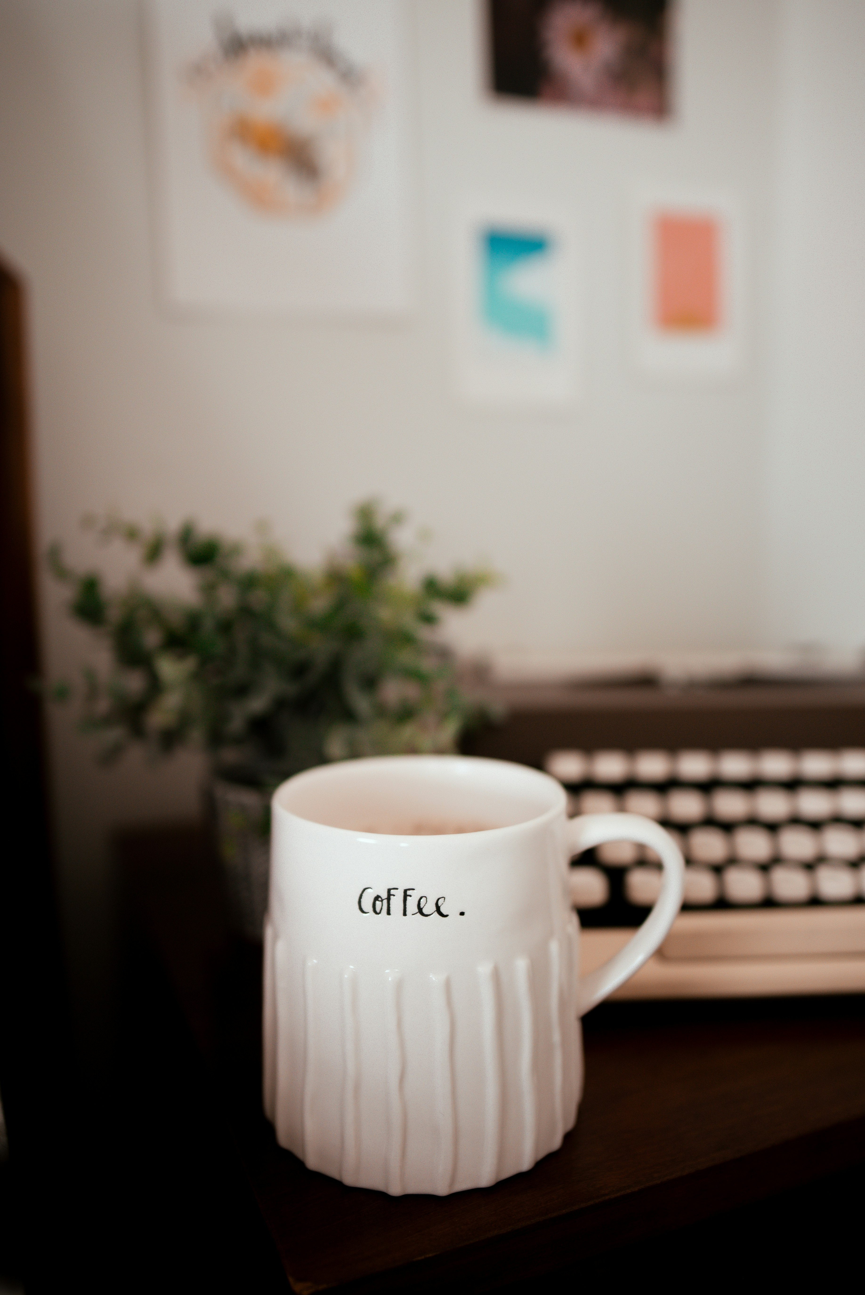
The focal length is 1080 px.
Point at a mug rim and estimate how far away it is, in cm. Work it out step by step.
Location: (424, 758)
Edges: (273, 794), (563, 794)
Span in the image = 563 - 273 = 290 px
Actual span ≈ 9.6 cm
Depth = focal length * actual span / span in the image = 1080 * 9.6 / 290 = 35.8 cm
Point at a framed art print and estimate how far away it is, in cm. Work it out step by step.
Location: (515, 306)
Edges: (510, 205), (521, 404)
Span in the image = sqrt((521 - 510)^2 + (404 - 205)^2) = 199 px
Actual span ≈ 13.0 cm
Depth = focal length * actual span / span in the image = 1080 * 13.0 / 199 = 70.6 cm
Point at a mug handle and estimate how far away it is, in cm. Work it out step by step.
Location: (659, 912)
Edges: (618, 987), (633, 813)
Span in the image = sqrt((633 - 618)^2 + (987 - 813)^2) = 175 px
Actual span ≈ 5.4 cm
Depth = focal length * actual span / span in the image = 1080 * 5.4 / 175 = 33.3 cm
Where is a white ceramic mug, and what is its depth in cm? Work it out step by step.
Location: (431, 969)
Edges: (393, 1194), (470, 759)
Span in the image = sqrt((470 - 393)^2 + (1194 - 759)^2) = 442 px
Actual span ≈ 12.6 cm
Depth = focal length * actual span / span in the image = 1080 * 12.6 / 442 = 30.8 cm
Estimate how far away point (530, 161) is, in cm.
69.8
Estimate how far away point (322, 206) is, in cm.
65.4
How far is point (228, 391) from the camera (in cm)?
65.5
